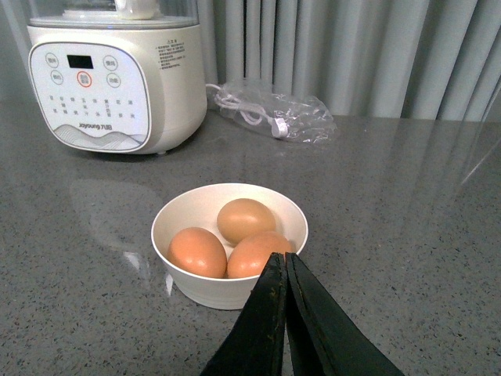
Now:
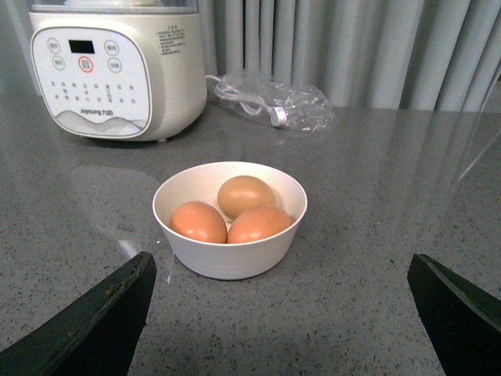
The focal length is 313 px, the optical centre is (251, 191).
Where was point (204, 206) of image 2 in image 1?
[203, 233]
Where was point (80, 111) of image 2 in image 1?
[78, 125]
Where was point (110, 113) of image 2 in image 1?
[109, 127]
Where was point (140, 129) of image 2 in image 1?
[139, 144]
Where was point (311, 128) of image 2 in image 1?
[312, 140]
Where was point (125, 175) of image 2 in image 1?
[124, 192]
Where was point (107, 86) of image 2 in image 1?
[106, 101]
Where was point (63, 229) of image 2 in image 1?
[60, 251]
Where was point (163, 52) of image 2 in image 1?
[162, 67]
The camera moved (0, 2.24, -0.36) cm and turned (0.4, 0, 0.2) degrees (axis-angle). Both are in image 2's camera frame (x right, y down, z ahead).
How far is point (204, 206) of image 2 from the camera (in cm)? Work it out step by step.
Match in image 1: (203, 233)
Lens distortion: small
Without the rotation = (203, 233) rotated by (-0.4, 0, -0.2) degrees = (203, 235)
Parallax in y = 235 - 206 = 29 px
Pixels from centre = 235 - 191 = 44 px
Depth = (focal length × move down - pixels from centre × move ahead) / parallax = (313 × 2.24 - 44 × (-0.36)) / 29 = (701.12 - (-15.84)) / 29 = 716.96 / 29 = 24.7 cm
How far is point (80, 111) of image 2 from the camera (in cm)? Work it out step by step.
Match in image 1: (78, 125)
Lens distortion: small
Without the rotation = (78, 125) rotated by (-0.4, 0, -0.2) degrees = (78, 128)
Parallax in y = 128 - 111 = 17 px
Pixels from centre = 128 - 191 = -63 px
Depth = (focal length × move down - pixels from centre × move ahead) / parallax = (313 × 2.24 - (-63) × (-0.36)) / 17 = (701.12 - 22.68) / 17 = 678.44 / 17 = 39.9 cm
